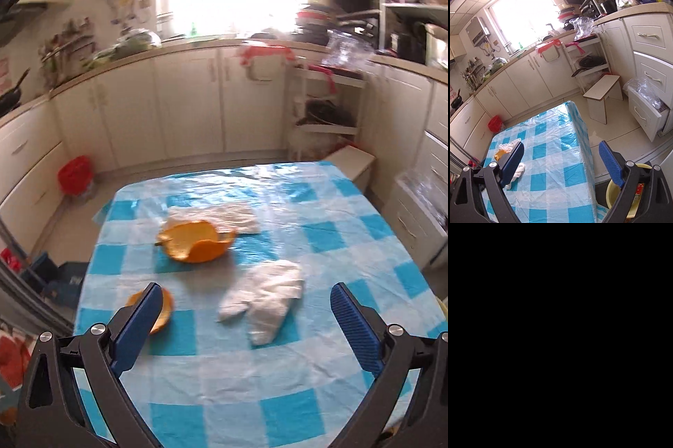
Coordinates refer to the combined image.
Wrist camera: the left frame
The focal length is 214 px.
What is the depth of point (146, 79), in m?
0.872
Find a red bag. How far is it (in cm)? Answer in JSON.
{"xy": [74, 174], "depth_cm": 95.0}
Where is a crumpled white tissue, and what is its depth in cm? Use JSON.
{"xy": [265, 302], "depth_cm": 21.5}
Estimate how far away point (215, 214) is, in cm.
33.6
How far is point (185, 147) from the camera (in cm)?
121.4
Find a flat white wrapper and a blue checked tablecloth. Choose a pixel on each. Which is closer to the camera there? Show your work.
Flat white wrapper: pixel (219, 217), depth ~ 33.2 cm
Blue checked tablecloth: pixel (316, 347), depth ~ 19.1 cm
Compare the depths: 19.1 < 33.2
Closer: blue checked tablecloth
